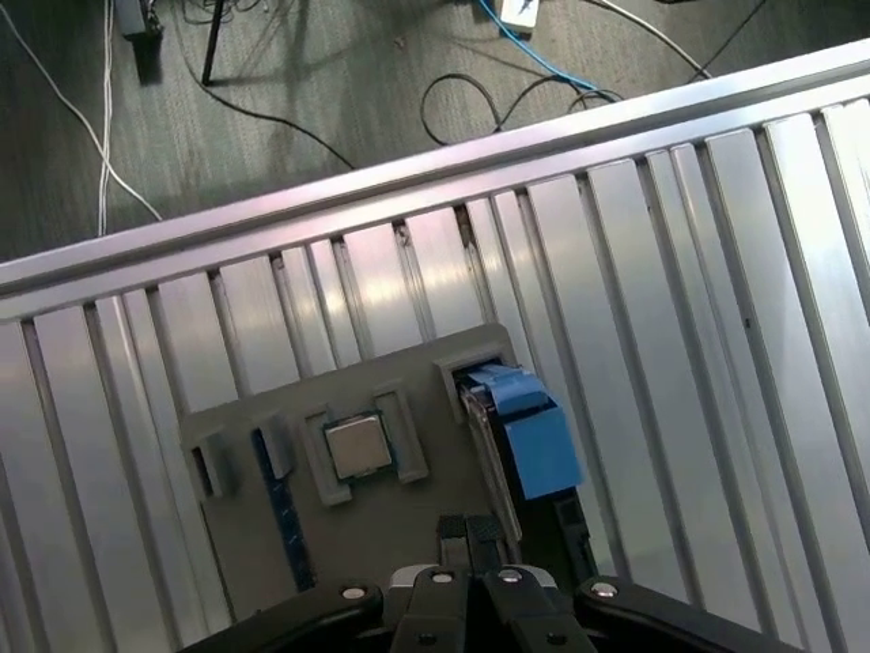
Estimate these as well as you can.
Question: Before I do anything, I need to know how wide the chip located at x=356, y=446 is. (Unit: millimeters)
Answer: About 32 millimeters, judging by the image.

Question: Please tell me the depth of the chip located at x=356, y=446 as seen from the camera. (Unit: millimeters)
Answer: I'd say 314 millimeters.

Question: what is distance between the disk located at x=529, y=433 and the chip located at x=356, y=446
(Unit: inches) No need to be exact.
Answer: The distance is about 6 inches.

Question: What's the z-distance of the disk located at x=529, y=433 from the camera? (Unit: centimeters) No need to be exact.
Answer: 18 centimeters or so.

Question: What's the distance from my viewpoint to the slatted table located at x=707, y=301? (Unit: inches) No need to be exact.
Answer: The depth is 13 inches.

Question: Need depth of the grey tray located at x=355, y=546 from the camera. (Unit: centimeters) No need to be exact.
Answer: The depth is 32 centimeters.

